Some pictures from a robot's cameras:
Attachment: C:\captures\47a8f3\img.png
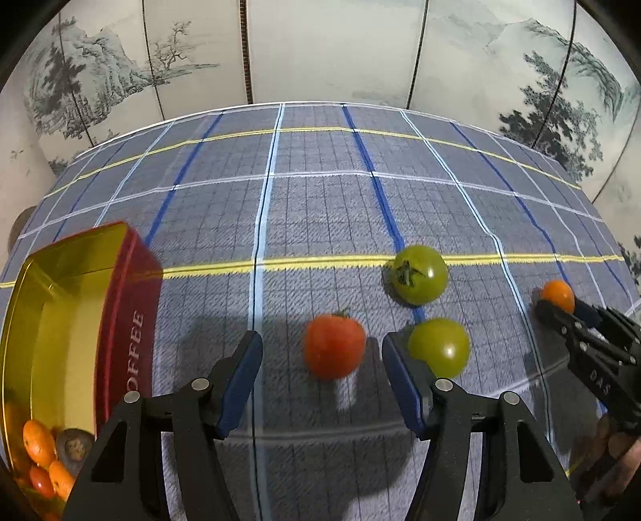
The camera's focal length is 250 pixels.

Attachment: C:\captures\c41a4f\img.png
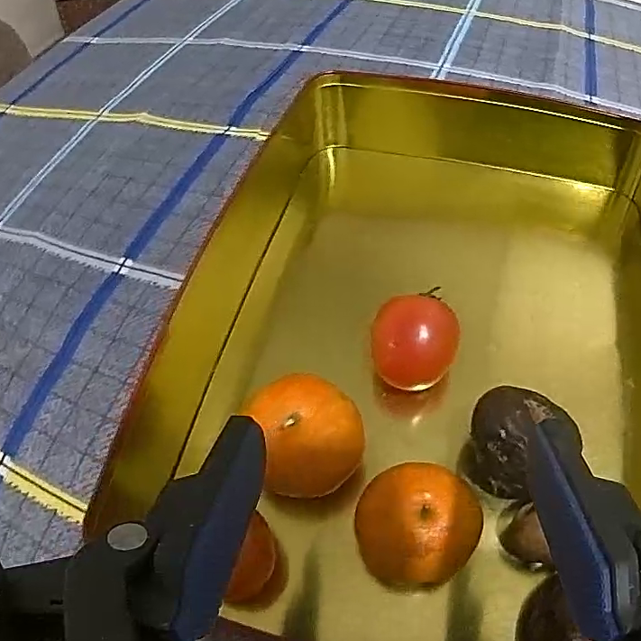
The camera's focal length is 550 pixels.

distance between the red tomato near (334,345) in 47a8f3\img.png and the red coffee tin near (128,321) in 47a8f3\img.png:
11.6 centimeters
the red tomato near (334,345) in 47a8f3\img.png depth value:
11.1 centimeters
